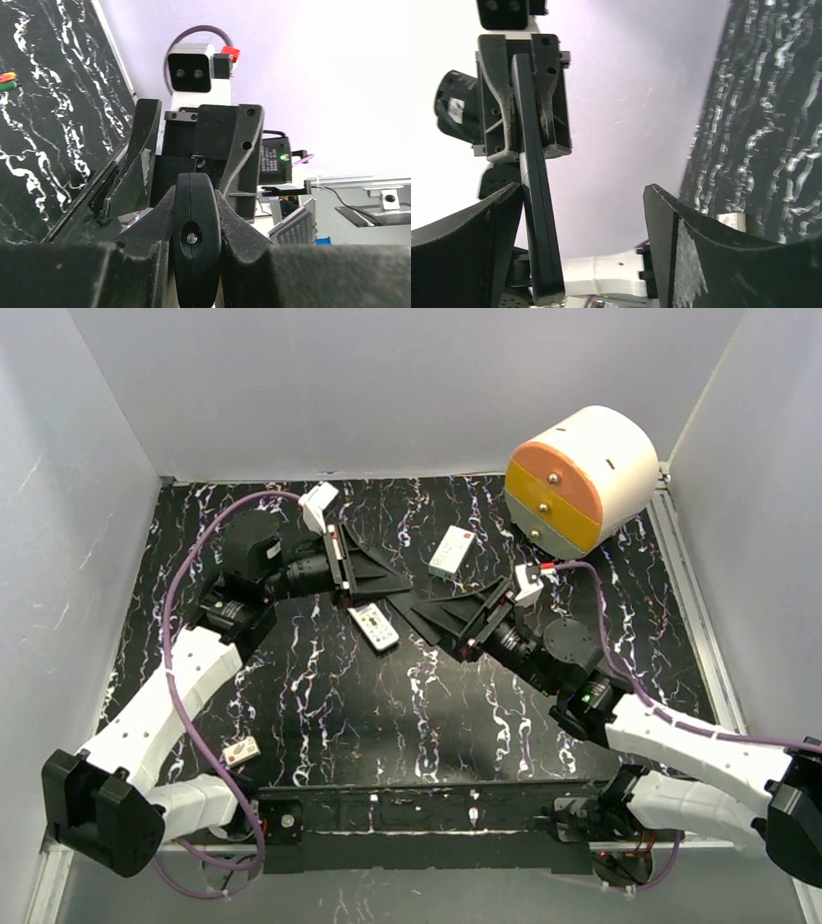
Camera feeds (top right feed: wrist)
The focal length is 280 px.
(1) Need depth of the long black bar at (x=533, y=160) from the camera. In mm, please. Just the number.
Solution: 134
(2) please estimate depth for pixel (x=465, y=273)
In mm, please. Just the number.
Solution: 78
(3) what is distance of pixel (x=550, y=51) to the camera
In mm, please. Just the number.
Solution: 213
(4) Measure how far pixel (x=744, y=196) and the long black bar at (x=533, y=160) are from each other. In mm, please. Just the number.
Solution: 450
